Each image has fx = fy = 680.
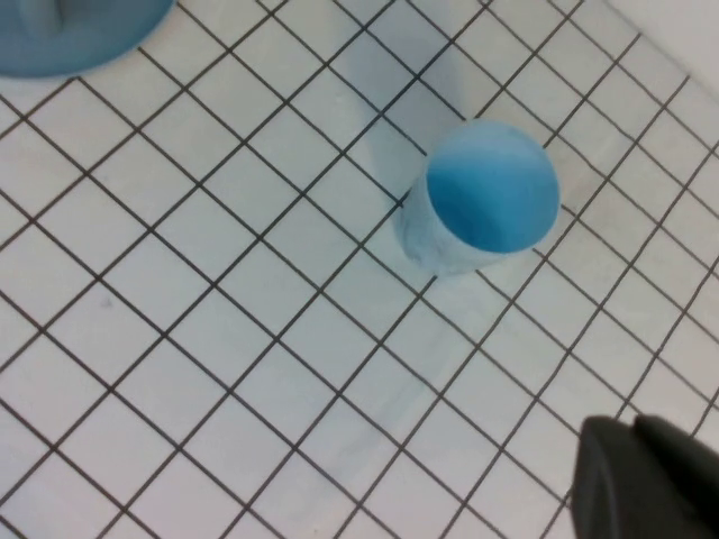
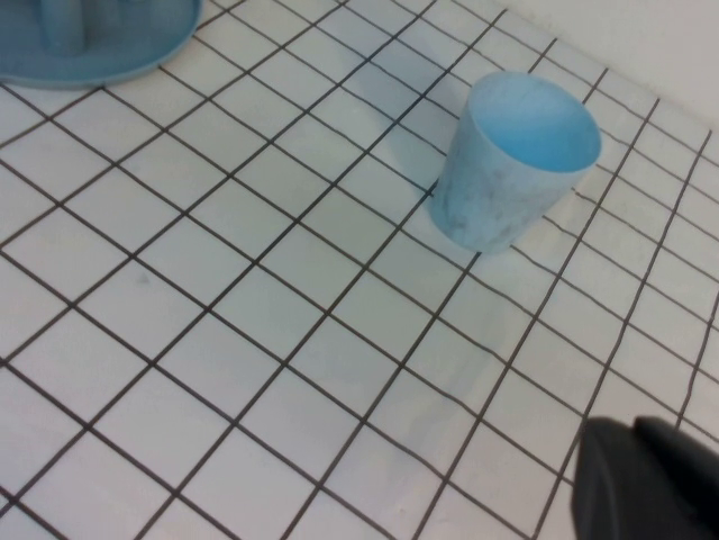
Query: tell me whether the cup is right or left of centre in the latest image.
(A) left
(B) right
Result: (B)
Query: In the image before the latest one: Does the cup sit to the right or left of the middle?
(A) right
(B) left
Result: (A)
